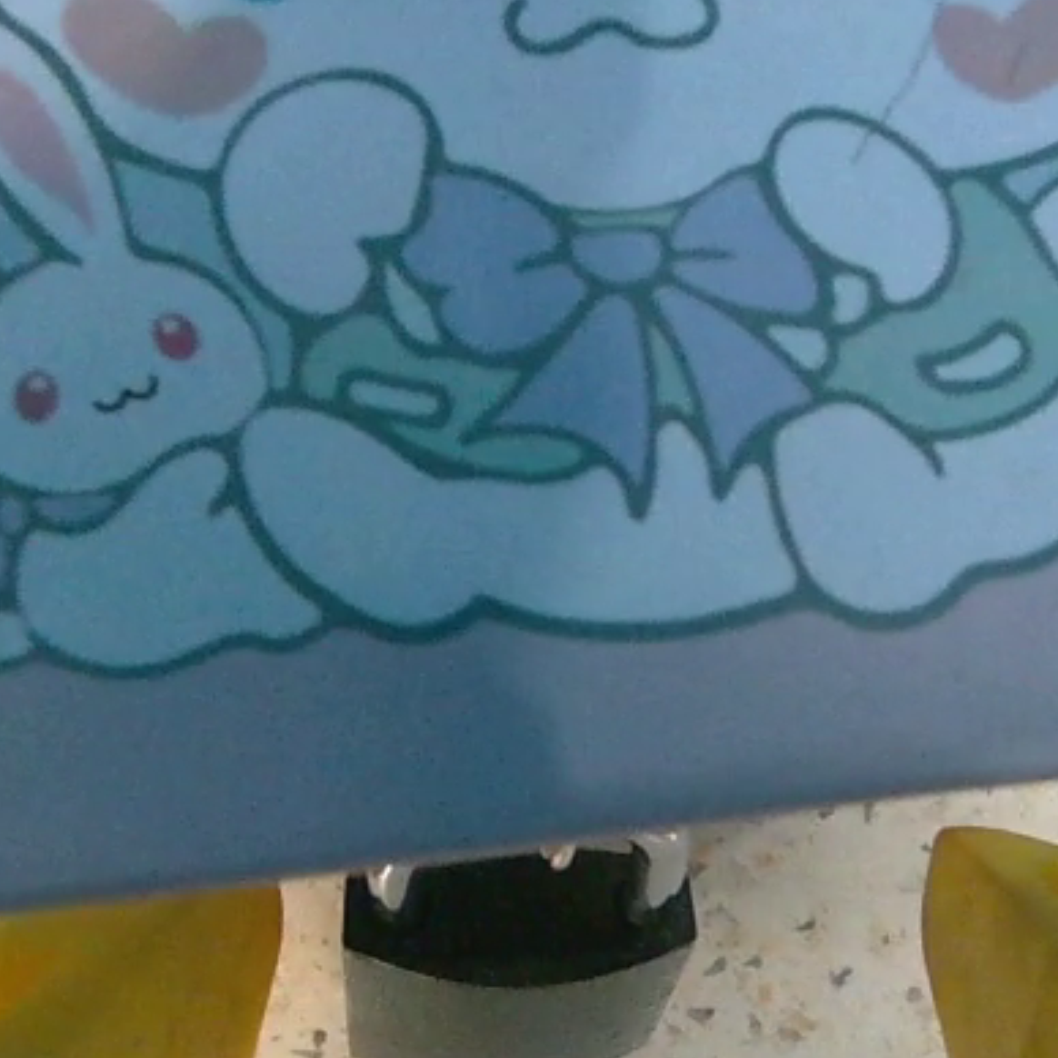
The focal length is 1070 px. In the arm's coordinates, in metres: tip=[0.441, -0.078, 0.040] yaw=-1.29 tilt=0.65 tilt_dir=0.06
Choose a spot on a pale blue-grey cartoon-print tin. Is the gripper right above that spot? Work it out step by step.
Pale blue-grey cartoon-print tin: at (584, 388)
Where the gripper would land: (594, 880)
Offset right in the picture ≈ -0.007 m
Offset up in the picture ≈ 0.032 m
Picture right, in the arm's axes = (cos(yaw), sin(yaw)) = (cos(-1.29), sin(-1.29)) = (0.277, -0.961)
Picture up, in the arm's axes = (-sin(yaw), cos(yaw)) = (0.961, 0.277)
Move = offset right × picture right + offset up × picture up = -0.007 × (0.277, -0.961) + 0.032 × (0.961, 0.277) = (0.029, 0.016) m
Goal = tip + move = (0.441, -0.078) + (0.029, 0.016) = (0.470, -0.062) m
Length of the move = √(0.029² + 0.016²) = 0.033 m
Lined up (within 0.02 m)? 0.033 ≥ 0.02, so no
